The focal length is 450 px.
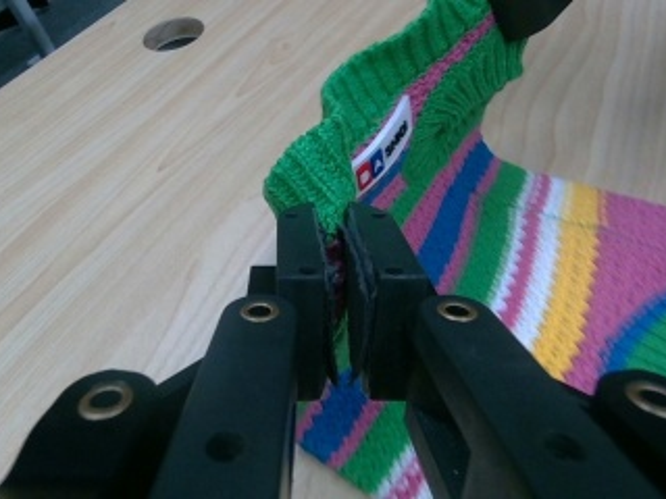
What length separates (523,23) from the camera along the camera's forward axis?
14.6 cm

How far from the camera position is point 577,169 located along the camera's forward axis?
0.23 m

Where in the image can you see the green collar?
[346, 134]

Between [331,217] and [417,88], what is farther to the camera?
[417,88]

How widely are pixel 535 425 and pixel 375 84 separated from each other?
10.4cm

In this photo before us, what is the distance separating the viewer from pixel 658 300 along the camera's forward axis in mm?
184

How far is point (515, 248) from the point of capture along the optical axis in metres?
0.20

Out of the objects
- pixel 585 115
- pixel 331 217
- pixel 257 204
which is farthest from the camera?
pixel 585 115

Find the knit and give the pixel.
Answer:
(336, 275)

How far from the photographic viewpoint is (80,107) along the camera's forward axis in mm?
299

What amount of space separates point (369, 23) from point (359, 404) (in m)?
0.28

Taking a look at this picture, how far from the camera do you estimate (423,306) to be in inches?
2.87

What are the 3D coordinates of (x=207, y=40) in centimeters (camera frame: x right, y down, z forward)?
(-9.7, -16.0, 33.8)

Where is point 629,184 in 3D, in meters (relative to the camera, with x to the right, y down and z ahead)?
(0.142, -0.032, 0.228)

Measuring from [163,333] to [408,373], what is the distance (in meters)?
0.14

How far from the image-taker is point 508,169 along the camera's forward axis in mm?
231

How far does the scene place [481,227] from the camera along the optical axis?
0.21 metres

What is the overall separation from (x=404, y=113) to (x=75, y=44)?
33.5 cm

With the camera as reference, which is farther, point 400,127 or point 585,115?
point 585,115
